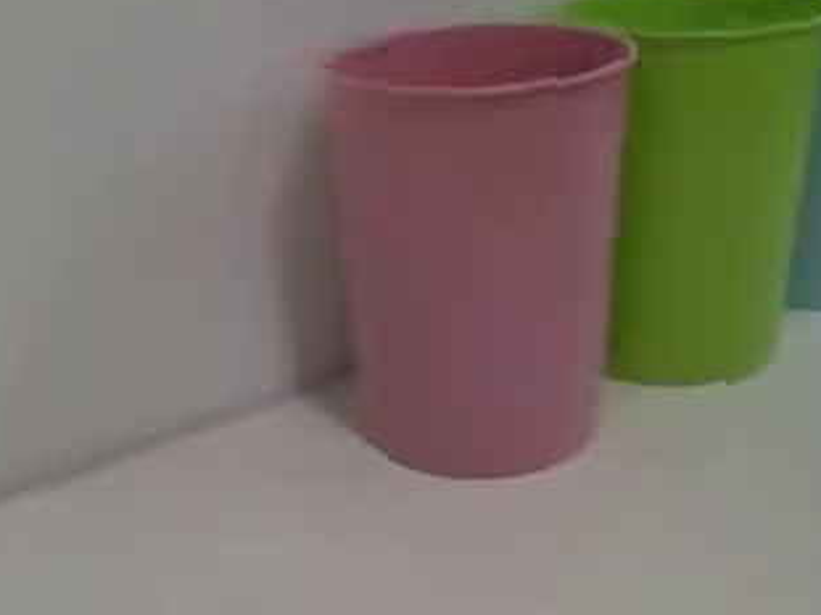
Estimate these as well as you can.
Input: What's the actual width across the pink bin (cm)? Tell me briefly.
Output: Something like 14.4 cm.
Input: what is distance of the pink bin to the camera
(Unit: cm) Answer in a sentence.
Output: I'd say 51.5 cm.
